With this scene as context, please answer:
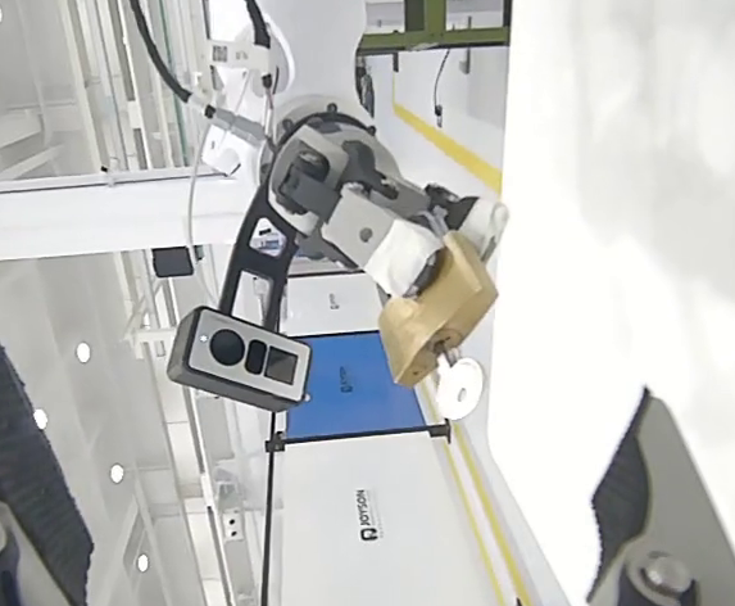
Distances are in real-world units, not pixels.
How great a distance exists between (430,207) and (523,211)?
0.433 m

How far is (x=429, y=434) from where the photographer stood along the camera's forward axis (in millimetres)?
3612

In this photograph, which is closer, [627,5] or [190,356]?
[190,356]

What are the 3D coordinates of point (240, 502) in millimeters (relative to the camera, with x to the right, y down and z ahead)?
(-1109, 1737, 5180)

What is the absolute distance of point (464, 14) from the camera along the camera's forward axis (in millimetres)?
2055

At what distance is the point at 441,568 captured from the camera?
2.714m

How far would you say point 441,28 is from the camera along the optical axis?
165.1 centimetres

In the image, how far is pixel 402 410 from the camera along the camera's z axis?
3829 millimetres

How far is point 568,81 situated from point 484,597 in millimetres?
2542

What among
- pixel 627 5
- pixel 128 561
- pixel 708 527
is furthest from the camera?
pixel 128 561

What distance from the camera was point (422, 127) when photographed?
3866 mm

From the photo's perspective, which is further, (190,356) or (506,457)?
(506,457)

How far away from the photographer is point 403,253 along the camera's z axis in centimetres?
20.6

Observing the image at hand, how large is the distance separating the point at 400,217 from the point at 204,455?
5.437m

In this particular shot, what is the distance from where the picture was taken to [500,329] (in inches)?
28.61

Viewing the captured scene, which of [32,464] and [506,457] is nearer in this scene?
[32,464]

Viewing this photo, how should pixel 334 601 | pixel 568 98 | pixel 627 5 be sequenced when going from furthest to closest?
pixel 334 601 > pixel 568 98 > pixel 627 5

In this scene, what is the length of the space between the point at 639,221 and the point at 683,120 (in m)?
0.074

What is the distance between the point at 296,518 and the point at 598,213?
9.143ft

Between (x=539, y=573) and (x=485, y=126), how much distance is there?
185.7cm

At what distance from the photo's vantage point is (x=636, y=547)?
0.293ft

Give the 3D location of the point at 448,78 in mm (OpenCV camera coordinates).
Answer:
(410, -1137, 3272)

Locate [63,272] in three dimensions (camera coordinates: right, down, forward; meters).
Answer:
(-2.628, -0.267, 5.210)
